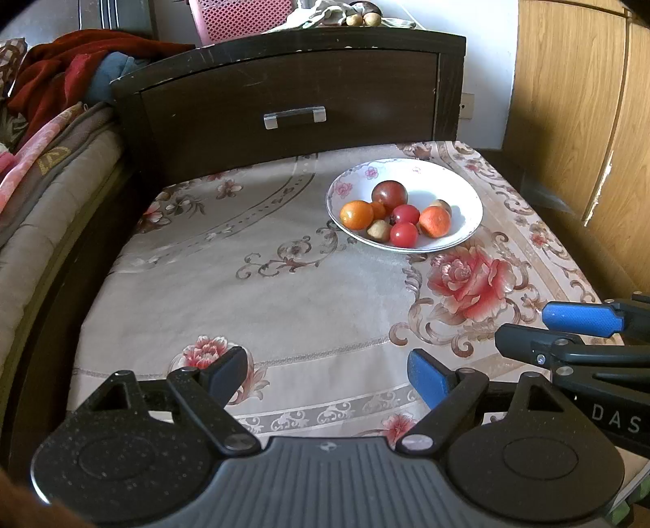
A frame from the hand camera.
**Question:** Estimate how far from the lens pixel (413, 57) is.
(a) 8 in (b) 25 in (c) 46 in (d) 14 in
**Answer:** (d)

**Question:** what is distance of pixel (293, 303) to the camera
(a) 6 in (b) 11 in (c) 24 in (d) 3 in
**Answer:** (b)

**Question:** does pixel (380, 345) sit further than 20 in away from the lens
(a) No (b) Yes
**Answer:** (a)

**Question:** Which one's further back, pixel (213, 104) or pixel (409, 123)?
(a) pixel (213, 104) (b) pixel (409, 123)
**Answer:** (b)

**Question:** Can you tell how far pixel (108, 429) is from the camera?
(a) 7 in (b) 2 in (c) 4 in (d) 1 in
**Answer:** (b)

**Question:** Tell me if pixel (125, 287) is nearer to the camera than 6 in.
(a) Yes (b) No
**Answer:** (b)

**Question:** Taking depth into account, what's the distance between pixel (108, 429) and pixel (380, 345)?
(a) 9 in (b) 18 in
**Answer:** (a)

